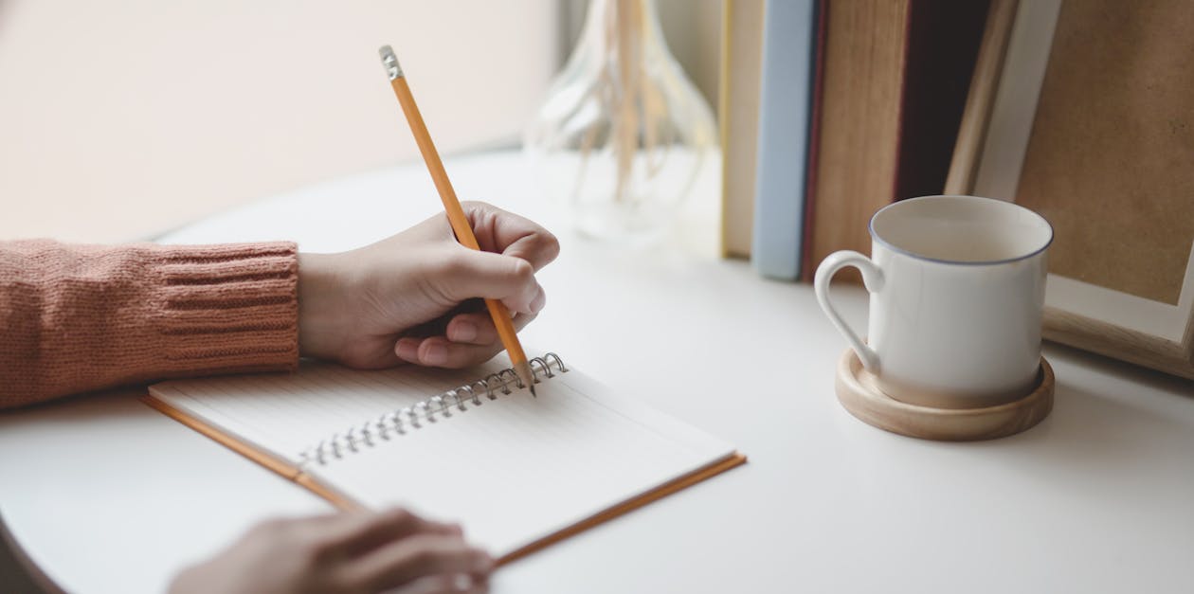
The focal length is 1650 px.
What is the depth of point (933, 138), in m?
0.830
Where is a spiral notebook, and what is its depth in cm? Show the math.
Position in the image: (456, 443)
Endpoints: (146, 401), (738, 463)
Apparent size = sqrt((738 - 146)^2 + (463 - 401)^2) = 595 px
True size ≈ 24.8 cm
Distance = focal length * true size / apparent size = 1650 * 24.8 / 595 = 68.8 cm
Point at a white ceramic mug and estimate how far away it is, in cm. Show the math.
Position in the image: (949, 298)
Endpoints: (940, 405), (959, 196)
Apparent size = sqrt((959 - 940)^2 + (405 - 196)^2) = 210 px
True size ≈ 9.0 cm
Distance = focal length * true size / apparent size = 1650 * 9.0 / 210 = 70.7 cm
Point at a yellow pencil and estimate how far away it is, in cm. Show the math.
Position in the image: (454, 210)
Endpoints: (385, 45), (533, 394)
Apparent size = sqrt((533 - 385)^2 + (394 - 45)^2) = 379 px
True size ≈ 17.3 cm
Distance = focal length * true size / apparent size = 1650 * 17.3 / 379 = 75.3 cm
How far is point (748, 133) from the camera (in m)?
0.873
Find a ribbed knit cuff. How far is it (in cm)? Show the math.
Position in the image: (226, 308)
Endpoints: (152, 316), (298, 300)
Apparent size = sqrt((298 - 152)^2 + (316 - 300)^2) = 147 px
True size ≈ 6.6 cm
Distance = focal length * true size / apparent size = 1650 * 6.6 / 147 = 74.1 cm
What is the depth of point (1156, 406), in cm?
73.3
